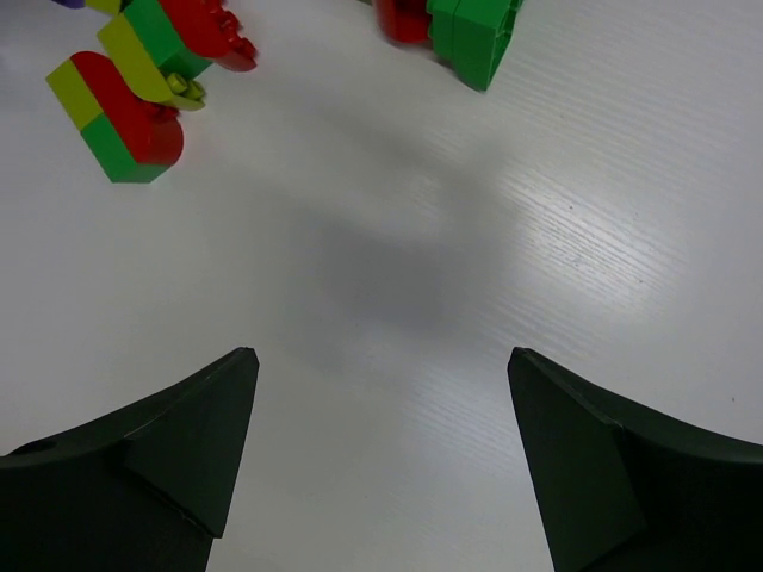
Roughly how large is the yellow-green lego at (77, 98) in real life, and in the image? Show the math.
Real size ≈ 3.2 cm
Endpoints: (57, 68), (91, 120)
Size in the image = sqrt((91 - 57)^2 + (120 - 68)^2) = 62 px
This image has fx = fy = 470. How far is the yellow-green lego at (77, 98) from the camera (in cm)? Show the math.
Distance from the camera = focal length * real size / size in the image = 470 * 3.2 / 62 = 24.3 cm
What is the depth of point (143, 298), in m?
0.299
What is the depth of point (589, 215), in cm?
24.5
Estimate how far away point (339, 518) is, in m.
0.310
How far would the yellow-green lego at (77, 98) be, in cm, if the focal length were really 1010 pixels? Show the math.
Distance from the camera = focal length * real size / size in the image = 1010 * 3.2 / 62 = 52.1 cm
